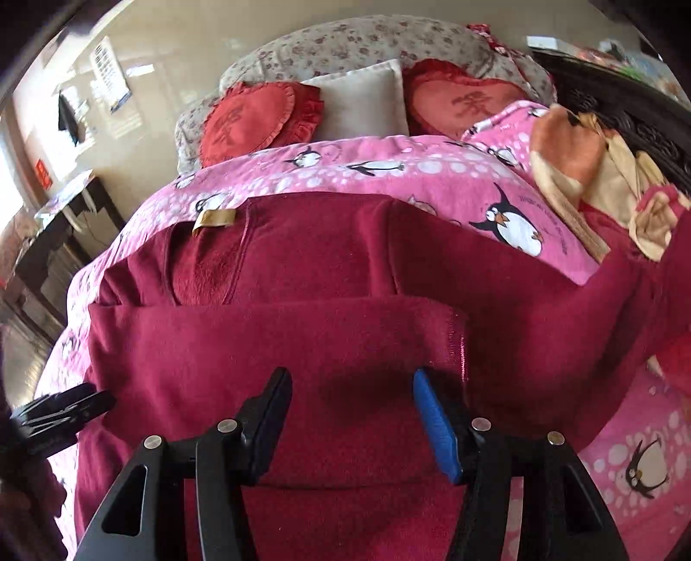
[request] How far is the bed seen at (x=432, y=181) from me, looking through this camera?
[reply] About 6.9 inches.
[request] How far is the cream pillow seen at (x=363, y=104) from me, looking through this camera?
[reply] About 19.9 inches.
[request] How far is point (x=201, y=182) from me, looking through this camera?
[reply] About 11.8 inches.
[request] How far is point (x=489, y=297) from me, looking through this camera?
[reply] About 5.4 inches.
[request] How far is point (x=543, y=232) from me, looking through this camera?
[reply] About 5.8 inches.
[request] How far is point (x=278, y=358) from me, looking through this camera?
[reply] About 5.3 inches.
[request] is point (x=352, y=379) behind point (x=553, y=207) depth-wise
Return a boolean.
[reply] False
